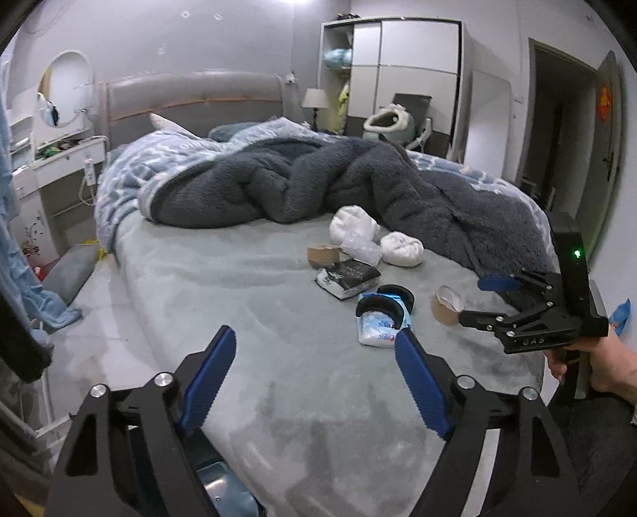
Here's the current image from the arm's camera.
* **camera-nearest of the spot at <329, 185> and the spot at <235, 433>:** The spot at <235, 433>.
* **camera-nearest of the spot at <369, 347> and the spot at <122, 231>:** The spot at <369, 347>.
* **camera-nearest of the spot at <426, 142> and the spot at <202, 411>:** The spot at <202, 411>.
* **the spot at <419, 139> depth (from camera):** 170 cm.
